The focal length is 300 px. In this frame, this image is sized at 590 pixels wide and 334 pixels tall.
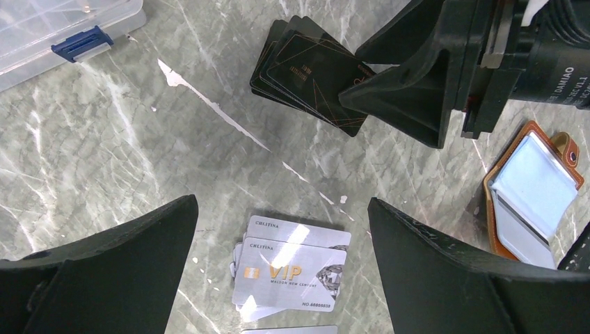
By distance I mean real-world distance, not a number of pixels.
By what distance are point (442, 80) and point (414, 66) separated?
19 millimetres

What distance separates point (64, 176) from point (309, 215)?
17.9 centimetres

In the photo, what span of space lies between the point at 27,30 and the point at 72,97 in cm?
5.2

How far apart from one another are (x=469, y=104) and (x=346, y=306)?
0.194 m

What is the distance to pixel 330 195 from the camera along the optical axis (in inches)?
9.91

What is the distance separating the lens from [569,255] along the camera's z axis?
33.1cm

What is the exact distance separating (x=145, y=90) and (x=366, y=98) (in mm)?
154

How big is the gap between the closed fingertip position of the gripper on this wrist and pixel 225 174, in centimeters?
9.3

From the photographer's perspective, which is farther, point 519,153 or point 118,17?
point 519,153

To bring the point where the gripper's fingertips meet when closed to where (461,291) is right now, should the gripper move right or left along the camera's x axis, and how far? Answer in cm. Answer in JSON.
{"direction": "right", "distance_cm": 4.4}

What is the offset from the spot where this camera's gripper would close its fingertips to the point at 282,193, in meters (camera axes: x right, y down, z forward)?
(-0.004, 0.002, 0.092)

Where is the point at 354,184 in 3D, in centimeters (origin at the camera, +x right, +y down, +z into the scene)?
(5.1, 1.3, 25.6)

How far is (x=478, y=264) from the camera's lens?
0.232 ft

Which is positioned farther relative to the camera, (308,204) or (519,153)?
(519,153)

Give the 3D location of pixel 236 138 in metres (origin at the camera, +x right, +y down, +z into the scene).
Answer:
(-0.044, -0.023, 0.228)

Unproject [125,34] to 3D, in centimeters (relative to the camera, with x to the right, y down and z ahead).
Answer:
(-11.5, -9.1, 20.2)

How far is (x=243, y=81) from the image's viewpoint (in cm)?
22.5

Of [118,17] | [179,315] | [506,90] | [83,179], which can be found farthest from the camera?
[179,315]

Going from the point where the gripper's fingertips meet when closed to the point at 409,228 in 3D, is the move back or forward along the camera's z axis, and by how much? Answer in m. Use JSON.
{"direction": "back", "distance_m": 0.049}

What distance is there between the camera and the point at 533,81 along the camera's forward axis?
0.457 ft

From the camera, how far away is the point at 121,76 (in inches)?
8.04

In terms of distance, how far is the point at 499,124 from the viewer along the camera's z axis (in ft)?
0.945

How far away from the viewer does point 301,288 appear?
0.242 meters

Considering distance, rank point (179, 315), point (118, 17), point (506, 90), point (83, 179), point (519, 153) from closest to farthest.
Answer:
point (506, 90), point (118, 17), point (83, 179), point (179, 315), point (519, 153)

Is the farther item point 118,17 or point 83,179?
point 83,179

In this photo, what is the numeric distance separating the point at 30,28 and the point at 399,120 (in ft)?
0.718

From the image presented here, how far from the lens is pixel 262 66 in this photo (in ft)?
0.722
